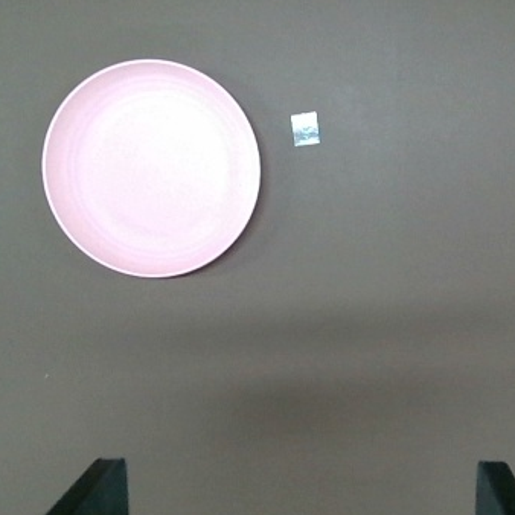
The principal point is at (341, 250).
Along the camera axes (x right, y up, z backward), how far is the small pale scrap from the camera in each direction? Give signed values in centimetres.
(-3.6, 12.1, -56.2)

